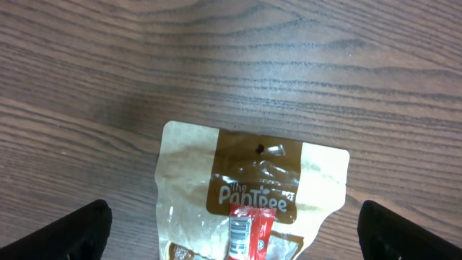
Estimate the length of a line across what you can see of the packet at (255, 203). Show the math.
Actual size ≈ 14.0 cm
Edges: (158, 188), (327, 215)
Size in pixels = √((327 − 158)² + (215 − 188)²) = 171 px
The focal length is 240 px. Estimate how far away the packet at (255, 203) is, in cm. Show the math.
Distance from the camera = focal length × actual size ÷ size in pixels = 240 × 14.0 ÷ 171 = 19.6 cm
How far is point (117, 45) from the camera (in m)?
0.174
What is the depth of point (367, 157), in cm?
20.4
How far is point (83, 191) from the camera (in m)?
0.195
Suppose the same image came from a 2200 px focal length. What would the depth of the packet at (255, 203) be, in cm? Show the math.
Distance from the camera = focal length × actual size ÷ size in pixels = 2200 × 14.0 ÷ 171 = 180.1 cm
